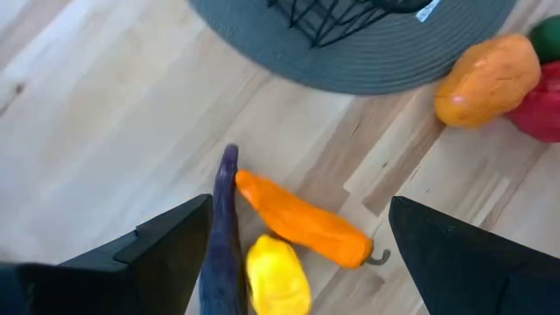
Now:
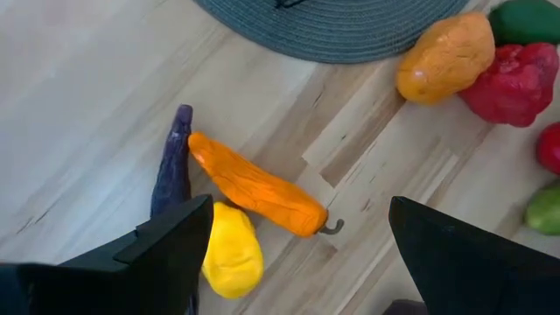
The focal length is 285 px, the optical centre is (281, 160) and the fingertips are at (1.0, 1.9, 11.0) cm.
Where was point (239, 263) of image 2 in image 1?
[288, 296]
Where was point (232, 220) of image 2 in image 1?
[278, 252]
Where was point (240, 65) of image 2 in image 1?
[280, 103]
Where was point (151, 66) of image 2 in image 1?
[201, 110]
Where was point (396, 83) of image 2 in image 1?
[435, 110]
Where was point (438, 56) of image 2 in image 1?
[478, 81]
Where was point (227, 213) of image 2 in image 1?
[273, 246]
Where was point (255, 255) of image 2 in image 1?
[302, 288]
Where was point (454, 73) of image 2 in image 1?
[496, 97]
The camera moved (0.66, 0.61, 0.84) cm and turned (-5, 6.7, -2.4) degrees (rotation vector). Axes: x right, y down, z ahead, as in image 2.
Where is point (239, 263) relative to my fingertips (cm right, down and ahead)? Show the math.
Same point in image 1: (288, 296)
Lens distortion: small
With the camera's turn undone = (288, 296) rotated by (5, -6.7, 2.4) degrees = (250, 267)
Disparity in x = 250 − 239 = 11 px
Pixels from centre = 250 − 281 = -31 px
Depth = (focal length × move right − pixels from centre × move ahead) / disparity = (285 × 0.66 − (-31) × 0.84) / 11 = (188.1 − (-26.04)) / 11 = 214.14 / 11 = 19.5 cm
Right of the camera = (x − centre x) × depth / focal length = (239 − 281) × 19.5 / 285 = -2.9 cm
Down from the camera = (y − centre y) × depth / focal length = (263 − 160) × 19.5 / 285 = 7.0 cm
Offset = (right, down, depth) − fingertips = (-2.9, 7.0, 19.5) − (1.0, 1.9, 11.0) = (-3.9, 5.1, 8.5) cm
Between the fingers? no
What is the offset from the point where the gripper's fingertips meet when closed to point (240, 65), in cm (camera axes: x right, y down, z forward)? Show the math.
Same point in image 1: (280, 103)
Lens distortion: small, but there's too little parallax to triangulate reliably
Estimated depth ≈ 22.6 cm
Right of the camera = (x − centre x) × depth / focal length = (240 − 281) × 22.6 / 285 = -3.3 cm
Down from the camera = (y − centre y) × depth / focal length = (65 − 160) × 22.6 / 285 = -7.5 cm
Offset = (right, down, depth) − fingertips = (-3.3, -7.5, 22.6) − (1.0, 1.9, 11.0) = (-4.3, -9.4, 11.6) cm
Between the fingers? no
